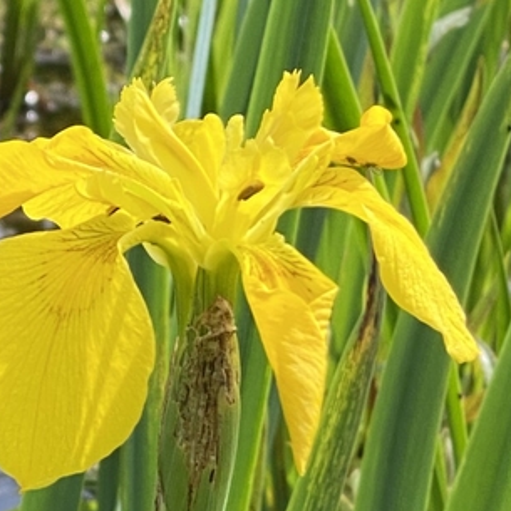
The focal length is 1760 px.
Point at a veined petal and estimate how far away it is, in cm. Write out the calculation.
Position in the image: (44, 347)
Edge pixels: (30, 488), (54, 233)
Apparent size = √((54 − 30)² + (488 − 233)²) = 256 px
True size ≈ 4.2 cm
Depth = focal length × true size ÷ apparent size = 1760 × 4.2 ÷ 256 = 28.9 cm
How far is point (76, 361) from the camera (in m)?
0.29
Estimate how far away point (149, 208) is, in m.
0.30
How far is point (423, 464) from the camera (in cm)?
36.6
